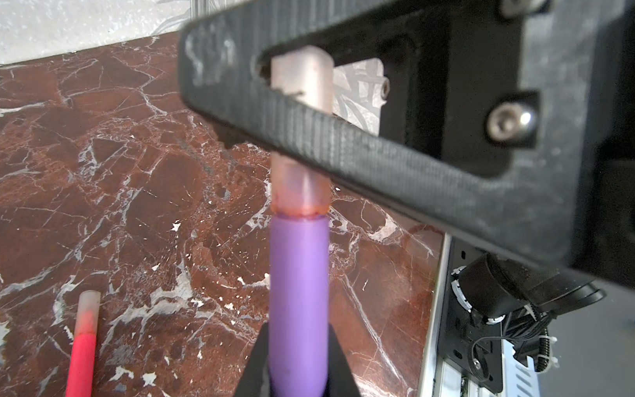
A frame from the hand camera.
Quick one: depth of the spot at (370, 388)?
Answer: 26.8 centimeters
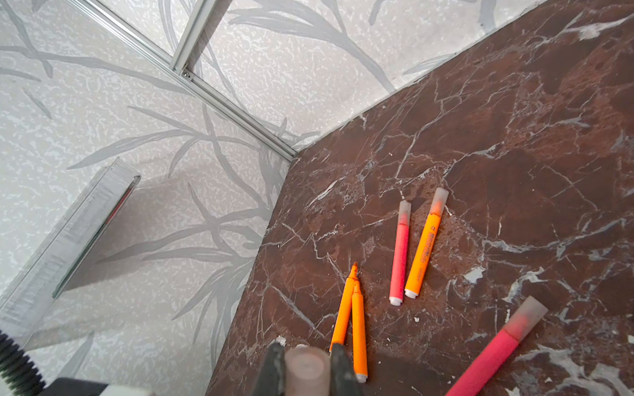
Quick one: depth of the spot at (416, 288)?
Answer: 36.2 centimeters
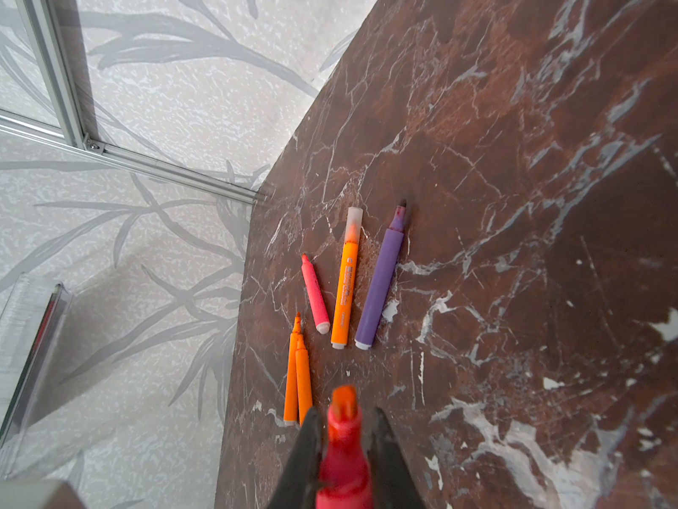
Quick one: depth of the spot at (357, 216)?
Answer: 29.5 centimeters
